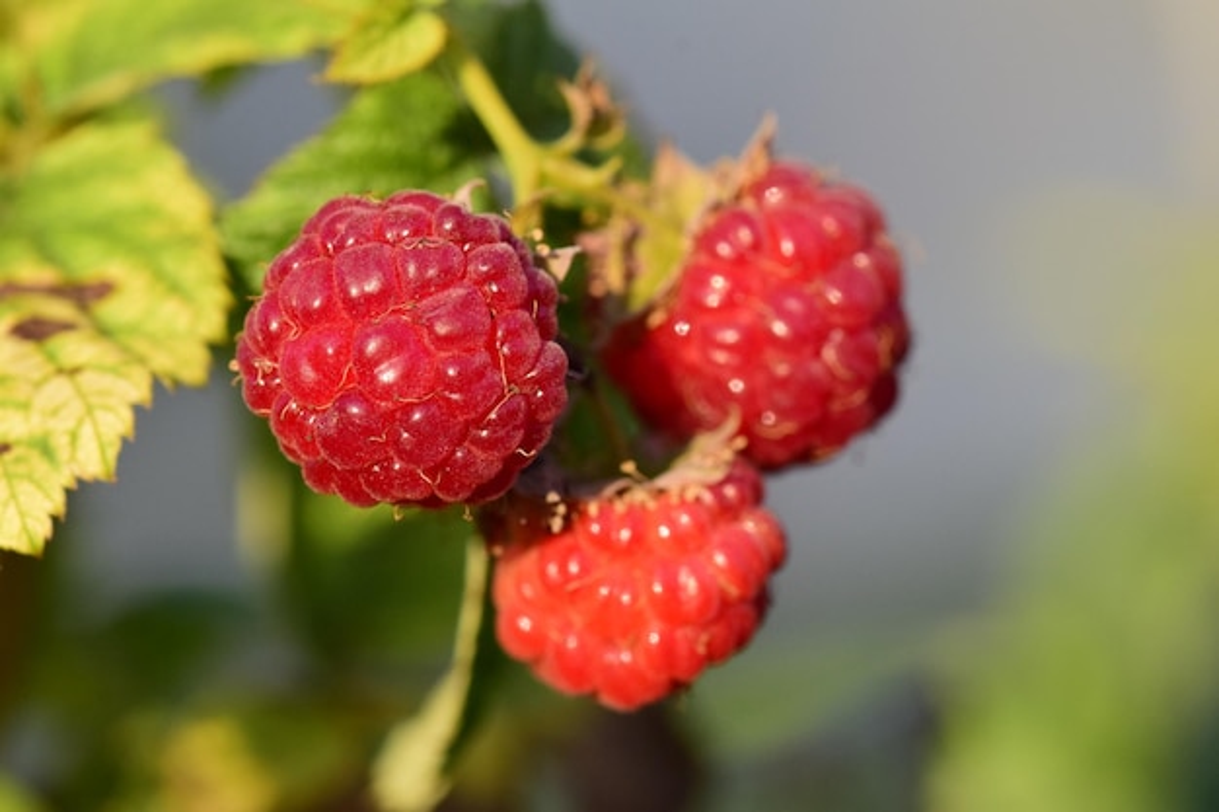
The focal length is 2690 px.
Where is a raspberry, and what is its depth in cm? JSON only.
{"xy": [404, 351], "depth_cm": 14.0}
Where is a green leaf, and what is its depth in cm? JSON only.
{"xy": [359, 164], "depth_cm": 16.9}
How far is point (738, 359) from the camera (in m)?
0.16
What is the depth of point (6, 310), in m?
0.16
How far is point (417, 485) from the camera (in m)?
0.14
